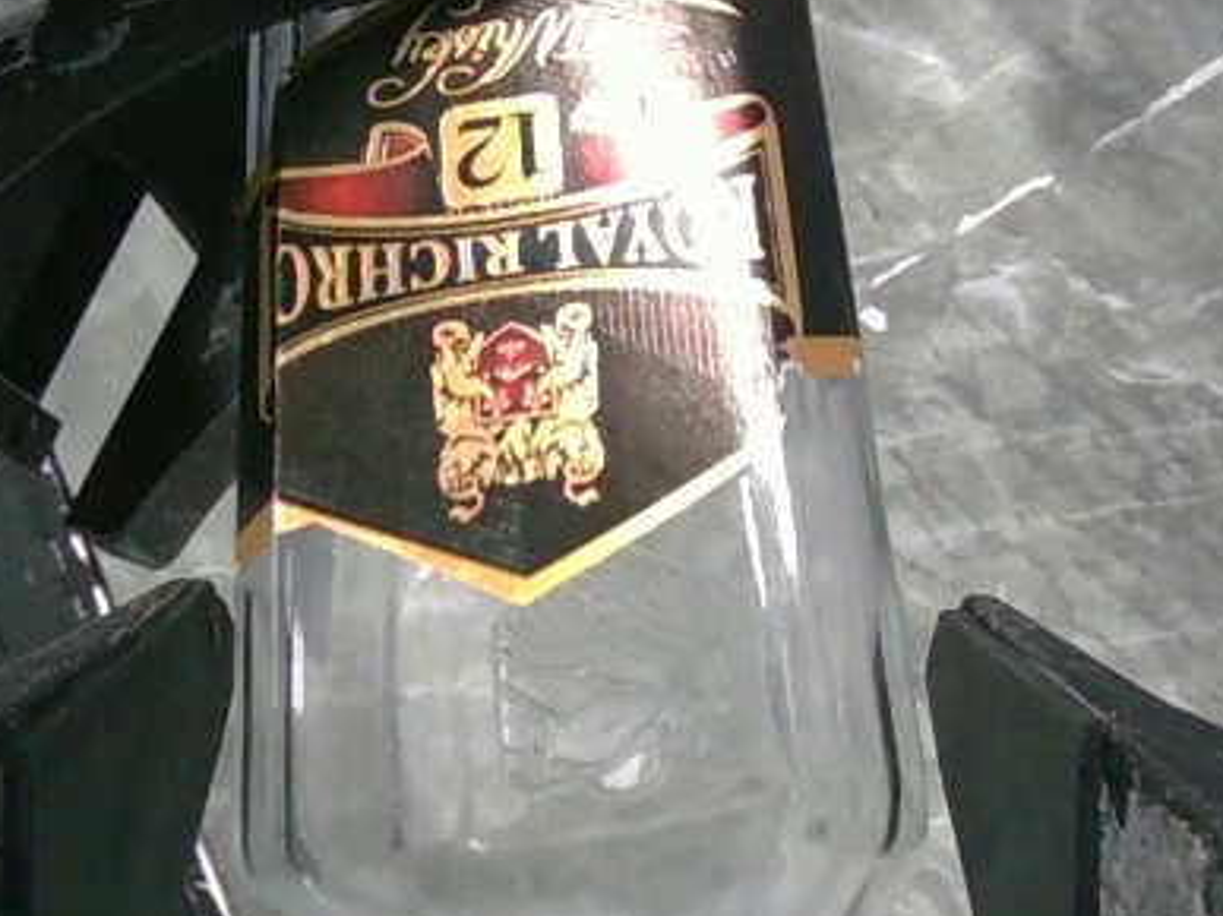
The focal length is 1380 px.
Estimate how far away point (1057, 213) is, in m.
0.39
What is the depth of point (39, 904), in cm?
10.1
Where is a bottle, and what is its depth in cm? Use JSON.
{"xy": [586, 762], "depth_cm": 12.1}
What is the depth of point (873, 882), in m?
0.13
